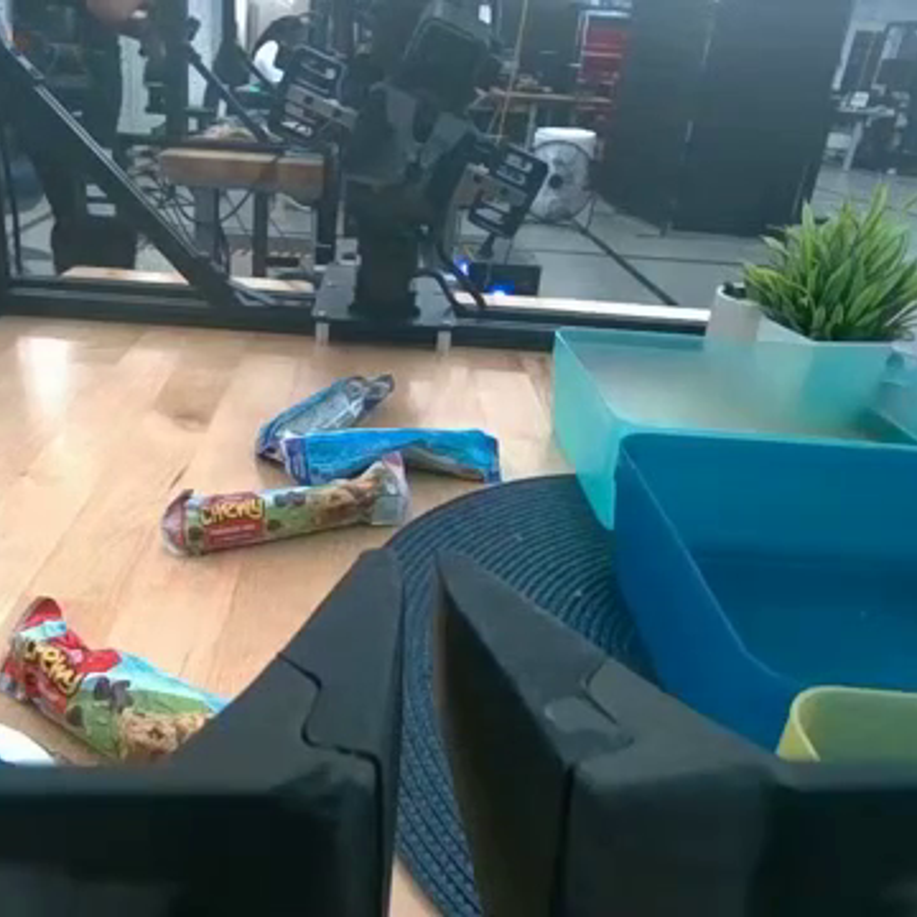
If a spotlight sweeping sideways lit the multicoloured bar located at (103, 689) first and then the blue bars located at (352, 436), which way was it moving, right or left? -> Right.
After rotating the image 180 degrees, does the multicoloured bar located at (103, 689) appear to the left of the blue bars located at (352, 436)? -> No.
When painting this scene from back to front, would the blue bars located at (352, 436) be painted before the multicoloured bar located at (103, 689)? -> Yes.
